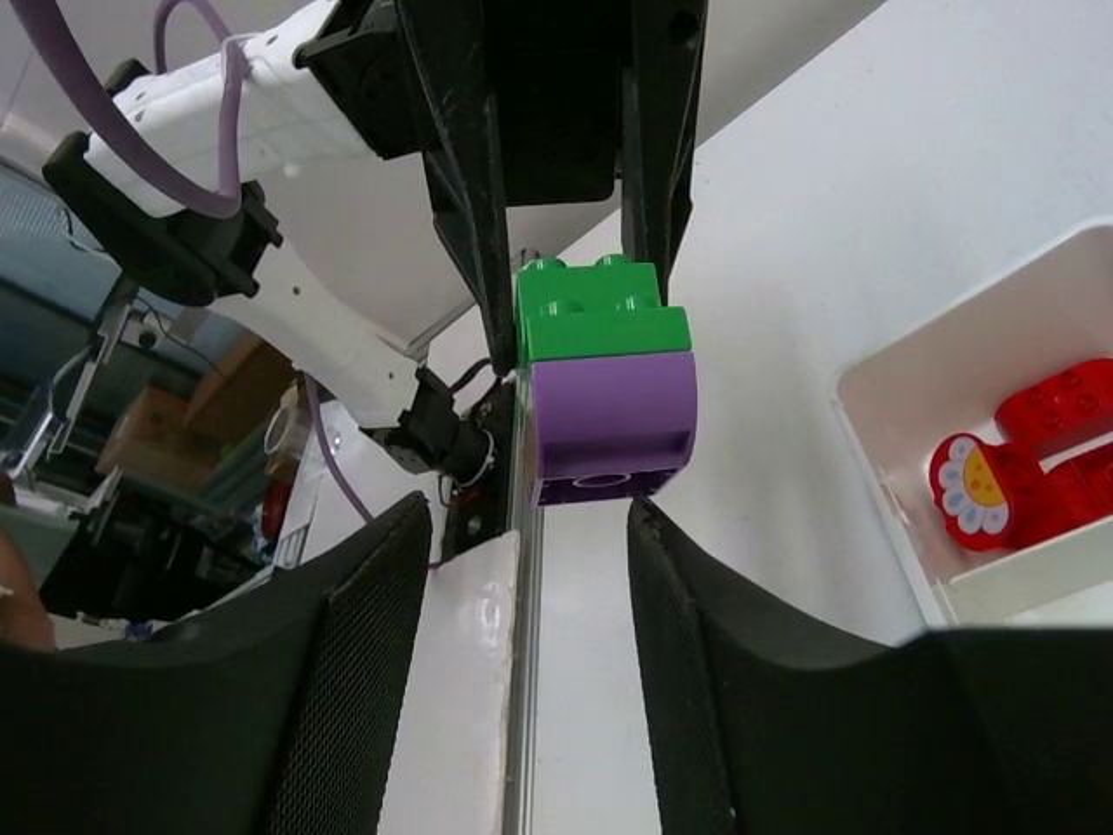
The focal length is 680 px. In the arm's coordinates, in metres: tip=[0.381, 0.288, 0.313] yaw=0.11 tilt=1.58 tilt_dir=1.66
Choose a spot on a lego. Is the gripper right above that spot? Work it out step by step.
Lego: pixel (578, 312)
Spot straight below the gripper: (532, 505)
Error right in the picture ≈ 0.029 m
Error up in the picture ≈ 0.027 m
Picture right, in the arm's axes = (cos(yaw), sin(yaw)) = (cos(0.11), sin(0.11)) = (0.994, 0.110)
Picture up, in the arm's axes = (-sin(yaw), cos(yaw)) = (-0.110, 0.994)
Move = error right · picture right + error up · picture up = 0.029 · (0.994, 0.110) + 0.027 · (-0.110, 0.994) = (0.026, 0.030) m
Target = tip + move = (0.381, 0.288) + (0.026, 0.030) = (0.407, 0.318) m
Length of the move = √(0.026² + 0.030²) = 0.040 m
Lined up (within 0.02 m)? 0.040 ≥ 0.02, so no
